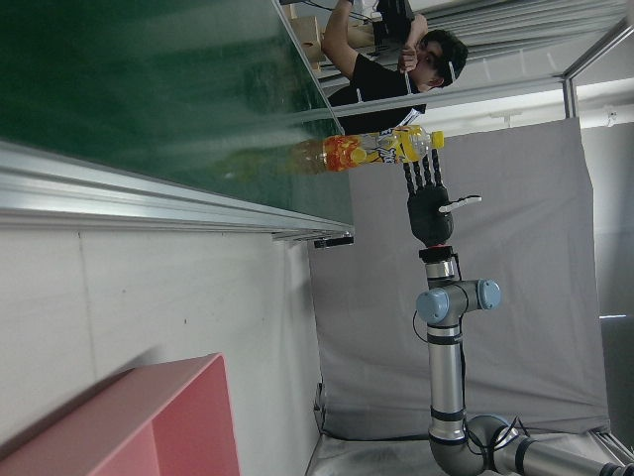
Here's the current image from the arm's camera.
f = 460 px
Point (426,297) and point (265,171) differ in depth, and the closer of them is point (265,171).
The image puts point (98,121) at a depth of 19 centimetres.
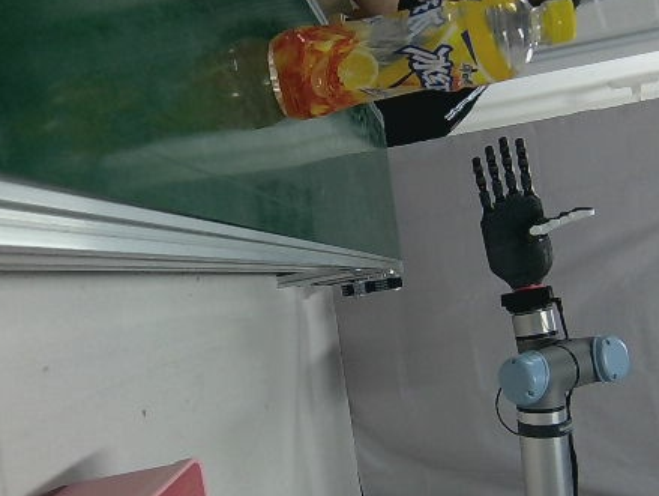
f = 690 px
Point (317,51) and point (377,456) differ in depth, and the closer of them is point (317,51).
The image puts point (315,438) at a depth of 129 centimetres.
